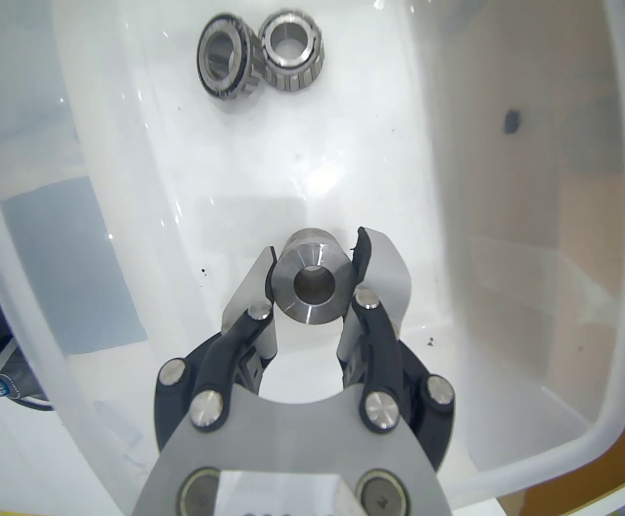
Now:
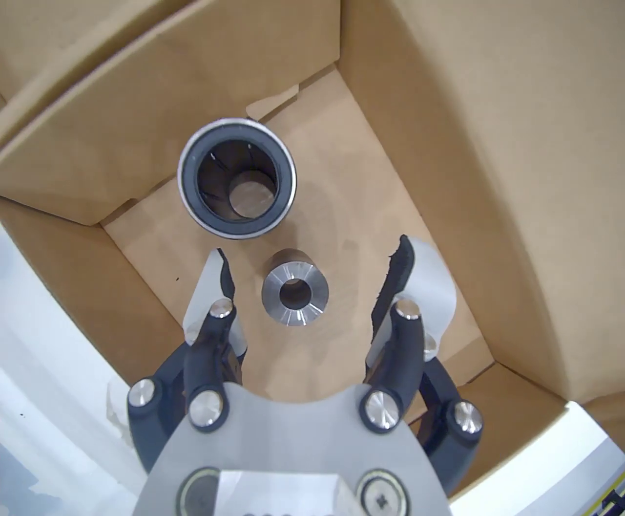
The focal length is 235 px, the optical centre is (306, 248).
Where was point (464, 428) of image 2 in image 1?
on the gripper
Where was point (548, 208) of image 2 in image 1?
out of view
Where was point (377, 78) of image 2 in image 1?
out of view
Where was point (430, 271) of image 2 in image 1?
moved
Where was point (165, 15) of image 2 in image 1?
out of view
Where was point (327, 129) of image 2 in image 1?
out of view
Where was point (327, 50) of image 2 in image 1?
out of view
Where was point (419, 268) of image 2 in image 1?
moved
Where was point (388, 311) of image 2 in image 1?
on the gripper
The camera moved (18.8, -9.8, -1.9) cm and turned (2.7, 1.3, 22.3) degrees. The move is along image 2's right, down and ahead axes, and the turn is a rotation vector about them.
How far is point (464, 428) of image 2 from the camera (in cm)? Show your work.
In image 1: it moves with the camera, so can't triangulate
Depth by eye ≈ 6.2 cm
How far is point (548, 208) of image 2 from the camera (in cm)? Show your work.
In image 1: out of view, so can't triangulate
Depth by eye ≈ 10.0 cm
